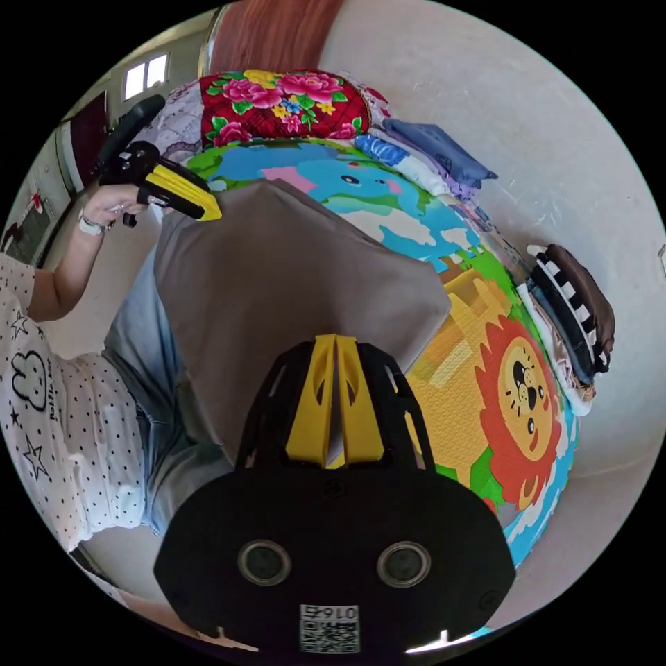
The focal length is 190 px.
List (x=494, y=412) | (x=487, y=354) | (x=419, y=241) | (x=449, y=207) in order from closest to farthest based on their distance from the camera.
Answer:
(x=494, y=412)
(x=487, y=354)
(x=419, y=241)
(x=449, y=207)

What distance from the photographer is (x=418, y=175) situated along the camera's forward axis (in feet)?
1.415

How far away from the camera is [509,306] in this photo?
334 millimetres

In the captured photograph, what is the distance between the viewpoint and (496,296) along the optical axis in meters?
0.330

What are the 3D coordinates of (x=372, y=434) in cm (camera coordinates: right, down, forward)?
(1.3, 3.4, 6.4)

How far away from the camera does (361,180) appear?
0.391 m

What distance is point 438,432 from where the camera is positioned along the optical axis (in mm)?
189

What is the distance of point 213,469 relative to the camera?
0.903 feet

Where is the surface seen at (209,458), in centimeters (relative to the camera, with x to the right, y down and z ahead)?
(-25.4, 24.0, 29.9)

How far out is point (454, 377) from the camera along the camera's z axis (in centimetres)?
22.3

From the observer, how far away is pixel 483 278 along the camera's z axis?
342mm

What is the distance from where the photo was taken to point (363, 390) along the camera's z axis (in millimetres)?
80

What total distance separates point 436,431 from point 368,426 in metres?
0.176

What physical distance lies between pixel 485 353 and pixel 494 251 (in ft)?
1.409

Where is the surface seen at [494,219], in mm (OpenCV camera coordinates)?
(640, -478, 541)

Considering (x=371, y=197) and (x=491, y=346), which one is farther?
(x=371, y=197)

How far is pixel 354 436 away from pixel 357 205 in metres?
0.400

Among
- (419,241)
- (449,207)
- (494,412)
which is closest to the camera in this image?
(494,412)

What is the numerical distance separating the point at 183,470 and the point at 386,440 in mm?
404

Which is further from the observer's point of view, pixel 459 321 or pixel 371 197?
pixel 371 197

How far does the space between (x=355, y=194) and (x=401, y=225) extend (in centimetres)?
12.1

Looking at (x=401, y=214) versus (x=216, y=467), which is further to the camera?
(x=401, y=214)

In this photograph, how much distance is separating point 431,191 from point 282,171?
0.428m
